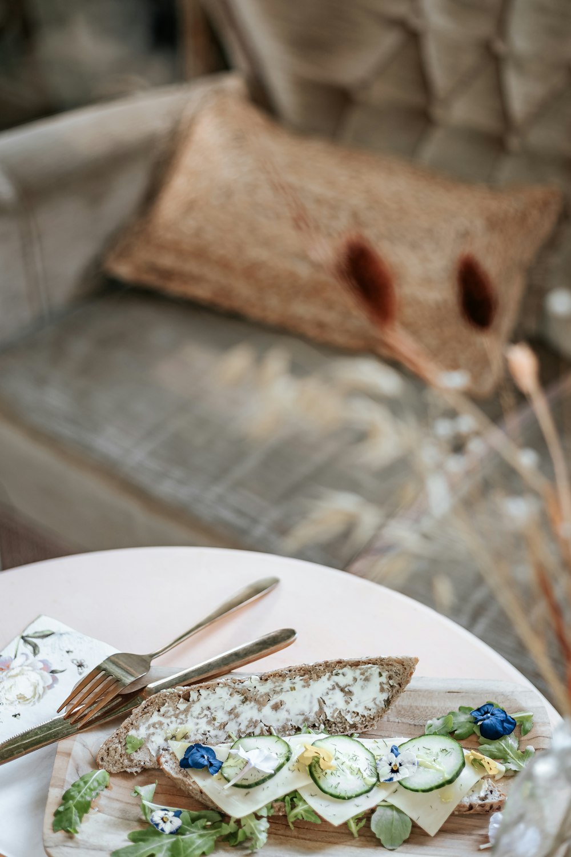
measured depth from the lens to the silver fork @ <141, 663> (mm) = 901
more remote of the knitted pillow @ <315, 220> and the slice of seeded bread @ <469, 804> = knitted pillow
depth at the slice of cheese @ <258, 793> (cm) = 80
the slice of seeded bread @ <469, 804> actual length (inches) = 9
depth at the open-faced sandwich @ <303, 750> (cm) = 82
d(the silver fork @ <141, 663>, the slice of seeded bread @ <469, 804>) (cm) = 25
